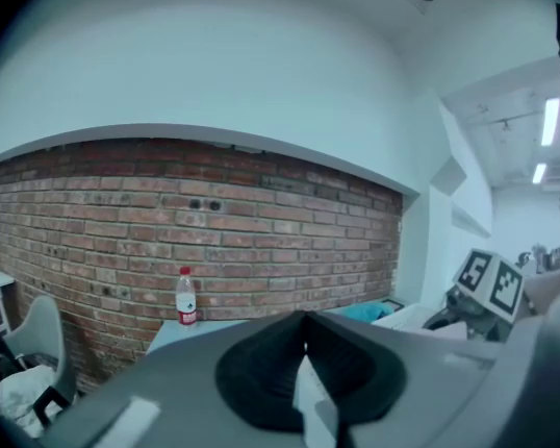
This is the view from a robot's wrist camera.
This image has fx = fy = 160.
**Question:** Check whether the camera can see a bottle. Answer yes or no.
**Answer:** Yes.

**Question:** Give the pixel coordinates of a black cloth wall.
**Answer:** The camera can't see the black cloth wall from here.

